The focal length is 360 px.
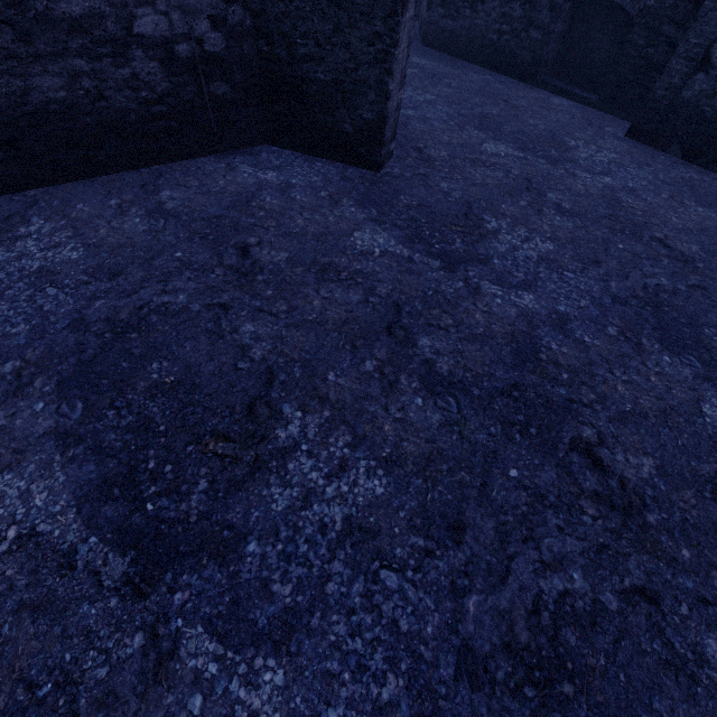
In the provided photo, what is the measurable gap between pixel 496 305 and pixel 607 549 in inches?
78.7

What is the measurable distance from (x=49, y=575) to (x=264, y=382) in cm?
146

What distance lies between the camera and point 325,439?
2.32 meters

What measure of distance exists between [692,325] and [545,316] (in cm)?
142

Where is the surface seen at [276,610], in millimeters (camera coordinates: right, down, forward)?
(-402, 1227, 1749)

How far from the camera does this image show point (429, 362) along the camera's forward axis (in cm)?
279

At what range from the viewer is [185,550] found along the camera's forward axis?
1.87 meters

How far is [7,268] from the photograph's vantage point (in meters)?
3.04

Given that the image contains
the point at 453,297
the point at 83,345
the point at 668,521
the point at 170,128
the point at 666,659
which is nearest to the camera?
the point at 666,659

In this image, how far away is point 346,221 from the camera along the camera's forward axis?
12.9 feet

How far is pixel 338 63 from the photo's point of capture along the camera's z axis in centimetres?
396

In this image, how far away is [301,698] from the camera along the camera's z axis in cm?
156

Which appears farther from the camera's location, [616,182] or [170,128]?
[616,182]

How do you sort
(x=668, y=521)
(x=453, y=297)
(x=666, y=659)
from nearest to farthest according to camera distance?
(x=666, y=659) → (x=668, y=521) → (x=453, y=297)

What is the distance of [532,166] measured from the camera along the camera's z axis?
5211 mm

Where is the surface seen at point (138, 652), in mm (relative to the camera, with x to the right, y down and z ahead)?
(-991, 1323, 1613)

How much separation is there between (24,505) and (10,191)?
356cm

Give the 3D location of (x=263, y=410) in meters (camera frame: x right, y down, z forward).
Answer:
(-0.64, 0.35, 2.41)

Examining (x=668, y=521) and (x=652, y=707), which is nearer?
(x=652, y=707)

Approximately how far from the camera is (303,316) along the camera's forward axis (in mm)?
2980

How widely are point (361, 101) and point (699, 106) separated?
538 cm

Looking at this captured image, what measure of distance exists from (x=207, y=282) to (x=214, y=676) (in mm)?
2672

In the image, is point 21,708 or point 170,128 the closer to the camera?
point 21,708
